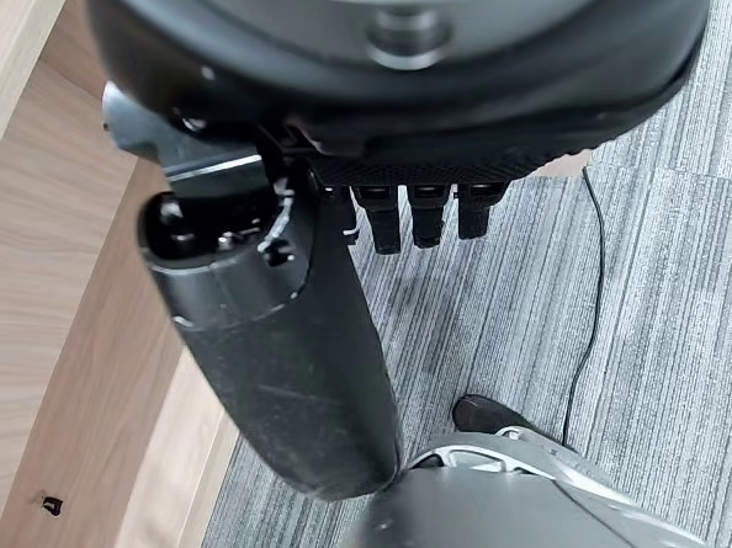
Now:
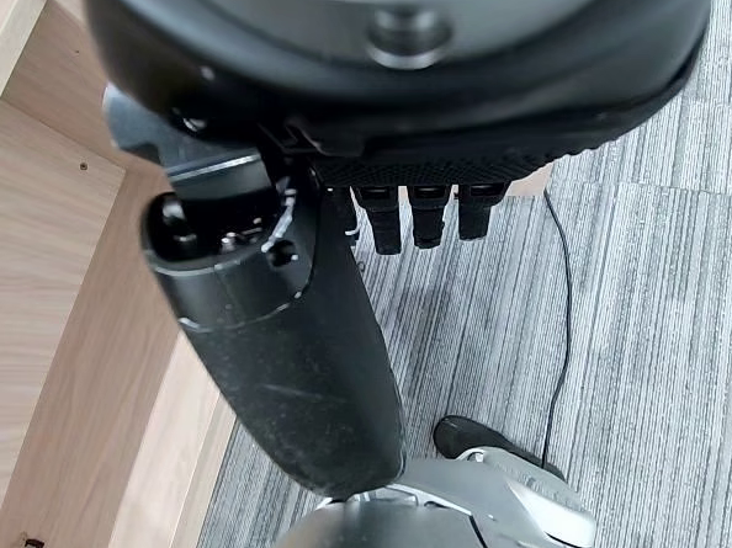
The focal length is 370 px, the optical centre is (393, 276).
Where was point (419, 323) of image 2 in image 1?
[442, 302]
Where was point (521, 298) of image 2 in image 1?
[548, 282]
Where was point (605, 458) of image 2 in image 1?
[624, 443]
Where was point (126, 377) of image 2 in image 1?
[148, 341]
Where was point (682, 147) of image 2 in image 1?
[721, 135]
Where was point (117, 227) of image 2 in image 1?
[140, 190]
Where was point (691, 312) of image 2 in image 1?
[720, 302]
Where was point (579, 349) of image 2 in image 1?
[604, 334]
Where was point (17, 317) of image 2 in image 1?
[40, 276]
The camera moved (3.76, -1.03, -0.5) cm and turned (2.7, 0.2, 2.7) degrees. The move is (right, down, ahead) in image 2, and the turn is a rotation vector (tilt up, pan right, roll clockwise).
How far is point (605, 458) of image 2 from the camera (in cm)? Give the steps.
Match in image 1: (624, 443)
Lens distortion: small
Without the rotation = (624, 443) rotated by (-2.7, -0.2, -2.7) degrees = (635, 453)
Disparity in x = 635 - 605 = 30 px
Pixels from centre = 635 - 393 = 242 px
Depth = (focal length · move right - pixels from centre · move ahead) / disparity = (370 · 3.76 - 242 · (-0.5)) / 30 = (1391.2 - (-121)) / 30 = 1512.2 / 30 = 50.4 cm
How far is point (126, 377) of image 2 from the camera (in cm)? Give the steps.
Match in image 1: (148, 341)
Lens distortion: small
Without the rotation = (148, 341) rotated by (-2.7, -0.2, -2.7) degrees = (147, 371)
Disparity in x = 147 - 126 = 21 px
Pixels from centre = 147 - 393 = -246 px
Depth = (focal length · move right - pixels from centre · move ahead) / disparity = (370 · 3.76 - (-246) · (-0.5)) / 21 = (1391.2 - 123) / 21 = 1268.2 / 21 = 60.4 cm
